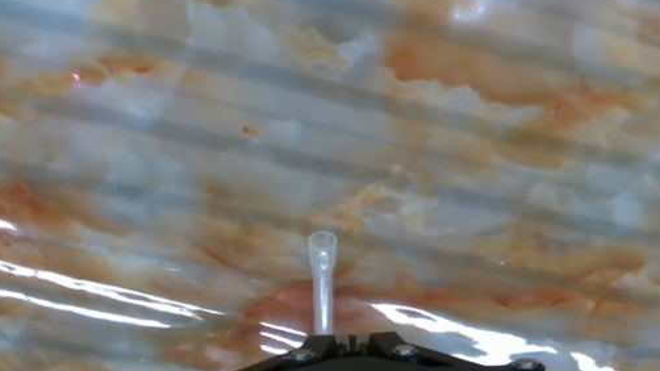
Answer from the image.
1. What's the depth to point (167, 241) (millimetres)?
In camera coordinates, point (167, 241) has a depth of 324 millimetres.
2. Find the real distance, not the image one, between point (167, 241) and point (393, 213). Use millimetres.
The real-world distance between point (167, 241) and point (393, 213) is approximately 122 millimetres.
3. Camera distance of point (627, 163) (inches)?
Seen from the camera, point (627, 163) lies at a depth of 11.6 inches.
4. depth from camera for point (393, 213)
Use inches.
The distance between the lens and point (393, 213) is 12.3 inches.
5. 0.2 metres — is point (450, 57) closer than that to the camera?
No
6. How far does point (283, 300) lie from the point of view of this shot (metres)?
The depth of point (283, 300) is 0.345 metres.
